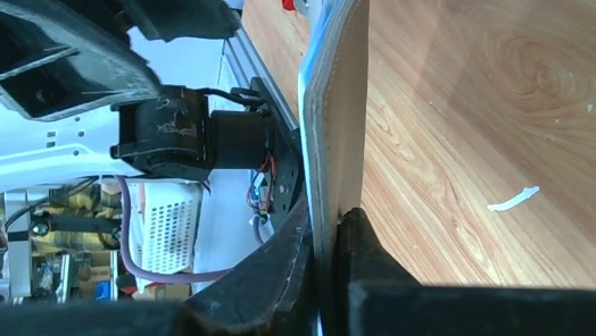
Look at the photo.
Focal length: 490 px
Input: Tell me the distance between the camera and the spot at x=324, y=258. Roughly is fine.
Output: 100 mm
Input: what is distance of the spot at x=81, y=9 to the camera
Roughly is fine.
Output: 232 mm
Input: I need to know which is nearer the camera, the spot at x=487, y=159 or the spot at x=312, y=287.
Output: The spot at x=312, y=287
Input: How far does the spot at x=399, y=199 lie from the point of view of this shot? Roughly is fine.
Output: 308 mm
Input: Tell me which of the spot at x=391, y=192 and the spot at x=217, y=234 sits nearer to the lens.
Output: The spot at x=391, y=192
Input: Estimate the real-world distance between the spot at x=312, y=287 and the spot at x=391, y=192. Roughly is fine.
Output: 233 mm
